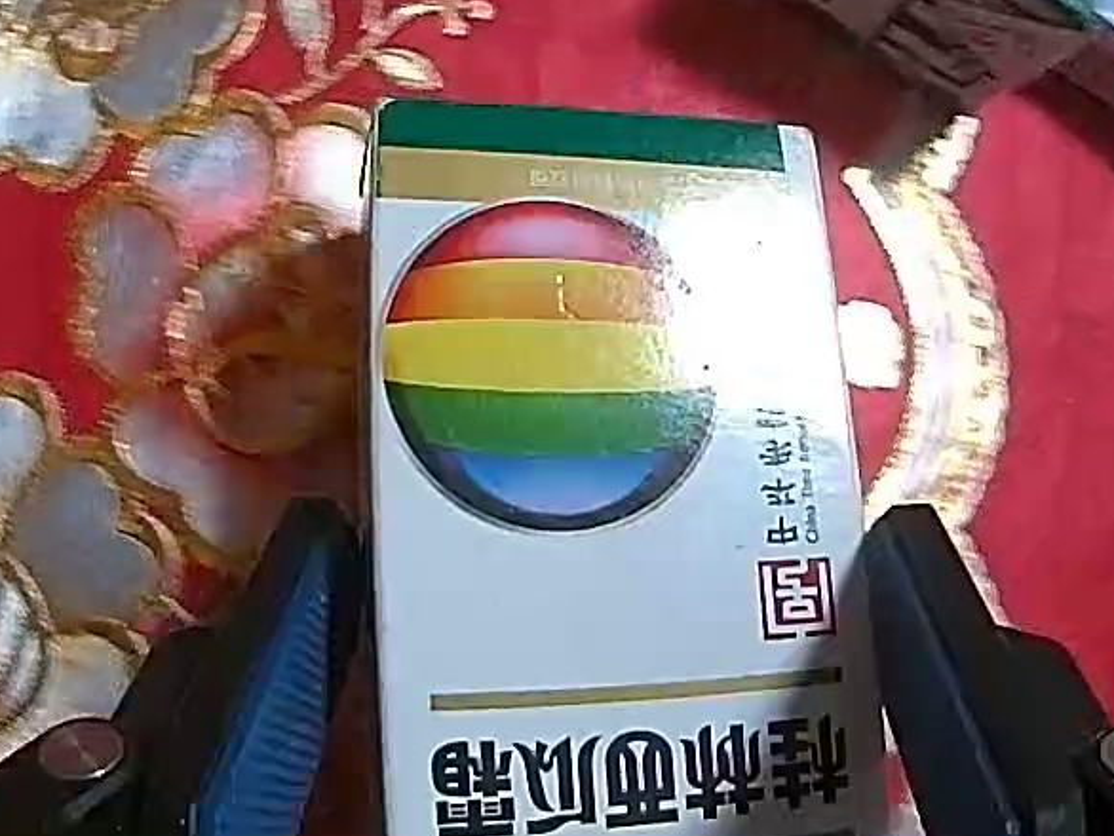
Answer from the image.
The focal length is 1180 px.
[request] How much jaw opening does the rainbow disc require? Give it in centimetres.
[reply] 3.0
